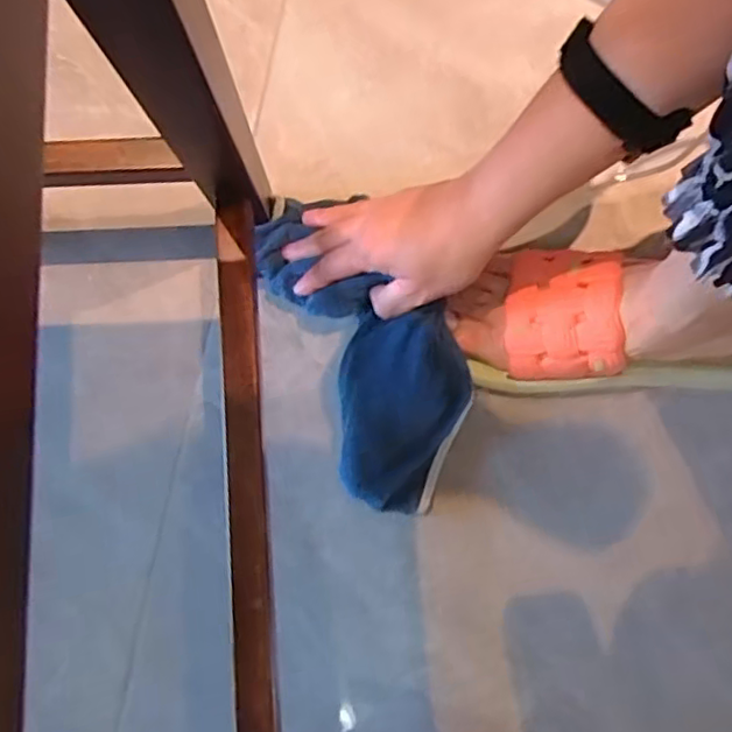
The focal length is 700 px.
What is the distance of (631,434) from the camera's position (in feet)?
1.720

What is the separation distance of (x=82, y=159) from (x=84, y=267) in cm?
13.0

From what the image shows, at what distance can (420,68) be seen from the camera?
0.602 m

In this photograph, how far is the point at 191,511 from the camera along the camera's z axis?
0.505 metres

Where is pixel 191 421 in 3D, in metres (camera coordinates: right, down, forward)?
(-0.129, 0.041, 0.521)

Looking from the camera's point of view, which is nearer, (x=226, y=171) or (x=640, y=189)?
(x=226, y=171)

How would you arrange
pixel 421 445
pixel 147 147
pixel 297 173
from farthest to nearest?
pixel 297 173 > pixel 421 445 > pixel 147 147

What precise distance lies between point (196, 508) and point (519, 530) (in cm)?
23.3

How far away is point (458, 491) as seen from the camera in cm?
51.6

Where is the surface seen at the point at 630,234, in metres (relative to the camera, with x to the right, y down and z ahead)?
(0.211, -0.105, 0.560)

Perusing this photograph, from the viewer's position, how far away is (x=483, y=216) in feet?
1.367

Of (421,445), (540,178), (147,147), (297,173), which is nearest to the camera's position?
(540,178)

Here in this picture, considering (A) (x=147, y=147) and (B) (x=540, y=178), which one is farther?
(A) (x=147, y=147)

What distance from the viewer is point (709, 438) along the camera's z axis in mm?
527

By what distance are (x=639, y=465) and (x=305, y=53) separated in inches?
17.25

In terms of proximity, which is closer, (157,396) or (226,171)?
(226,171)

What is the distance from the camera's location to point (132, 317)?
21.91 inches

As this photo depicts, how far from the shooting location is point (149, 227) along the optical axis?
0.563 m

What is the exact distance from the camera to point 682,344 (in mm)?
469

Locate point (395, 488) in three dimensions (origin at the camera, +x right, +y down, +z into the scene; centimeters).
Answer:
(2.1, 8.6, 50.0)

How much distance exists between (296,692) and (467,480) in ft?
0.603

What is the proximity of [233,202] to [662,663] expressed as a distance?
433mm

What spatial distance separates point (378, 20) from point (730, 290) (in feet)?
1.392
